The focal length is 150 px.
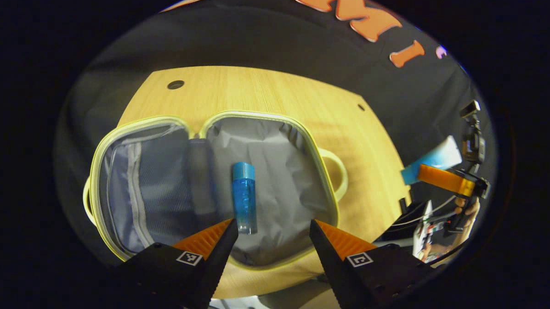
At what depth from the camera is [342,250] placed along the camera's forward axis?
0.074 meters

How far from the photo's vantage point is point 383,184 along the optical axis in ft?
1.206

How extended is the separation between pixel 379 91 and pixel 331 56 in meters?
0.289

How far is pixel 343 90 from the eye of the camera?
588 millimetres

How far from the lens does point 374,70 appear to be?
0.403m

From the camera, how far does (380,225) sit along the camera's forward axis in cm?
28.5

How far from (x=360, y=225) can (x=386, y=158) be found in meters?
0.319

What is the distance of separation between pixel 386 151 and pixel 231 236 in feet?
1.926

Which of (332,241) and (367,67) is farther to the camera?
(367,67)

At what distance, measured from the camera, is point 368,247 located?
70 millimetres

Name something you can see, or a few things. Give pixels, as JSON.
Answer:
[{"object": "small pale-yellow suitcase", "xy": [211, 121]}, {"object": "blue bottle", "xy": [244, 195]}]

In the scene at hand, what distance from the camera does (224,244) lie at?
0.304 ft

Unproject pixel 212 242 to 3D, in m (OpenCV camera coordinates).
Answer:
(-0.048, 0.076, 0.087)

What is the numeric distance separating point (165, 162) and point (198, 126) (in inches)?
4.44

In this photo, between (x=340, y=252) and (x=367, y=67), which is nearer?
(x=340, y=252)

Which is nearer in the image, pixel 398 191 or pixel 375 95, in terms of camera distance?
pixel 398 191

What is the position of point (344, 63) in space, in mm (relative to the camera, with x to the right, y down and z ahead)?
(275, -420, 431)

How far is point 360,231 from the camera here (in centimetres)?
25.6
